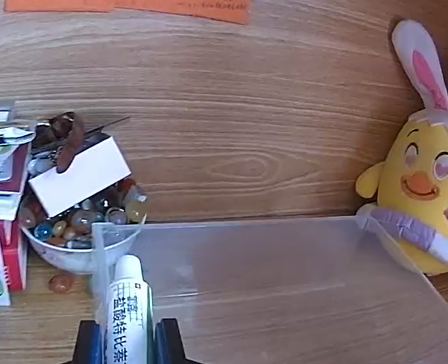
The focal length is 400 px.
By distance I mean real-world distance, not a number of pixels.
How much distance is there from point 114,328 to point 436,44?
509 millimetres

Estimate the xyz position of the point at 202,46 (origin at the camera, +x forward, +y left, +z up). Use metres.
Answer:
(0.353, 0.015, 0.124)

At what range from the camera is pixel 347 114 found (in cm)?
45.1

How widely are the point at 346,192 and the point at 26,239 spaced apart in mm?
387

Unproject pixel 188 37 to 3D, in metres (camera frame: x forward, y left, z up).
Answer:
(0.344, 0.027, 0.131)

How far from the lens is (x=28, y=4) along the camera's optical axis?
0.905 ft

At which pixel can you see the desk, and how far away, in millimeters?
(33, 332), 262 millimeters

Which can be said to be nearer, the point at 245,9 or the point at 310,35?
the point at 245,9

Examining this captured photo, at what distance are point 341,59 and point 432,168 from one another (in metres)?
0.15

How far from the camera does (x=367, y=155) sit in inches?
19.40

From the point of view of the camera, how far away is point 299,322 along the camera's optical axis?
0.33m

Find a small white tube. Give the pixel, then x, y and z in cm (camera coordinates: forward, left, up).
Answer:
[128, 332], at (9.9, 2.5, -4.0)

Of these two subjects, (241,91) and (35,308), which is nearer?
(35,308)

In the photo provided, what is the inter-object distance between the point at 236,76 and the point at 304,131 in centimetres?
10.7

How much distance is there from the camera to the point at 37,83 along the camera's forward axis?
31.2 centimetres

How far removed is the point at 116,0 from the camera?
304 millimetres

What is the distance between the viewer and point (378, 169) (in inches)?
19.03

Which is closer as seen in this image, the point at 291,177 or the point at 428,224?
the point at 428,224

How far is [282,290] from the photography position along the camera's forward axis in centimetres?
36.3
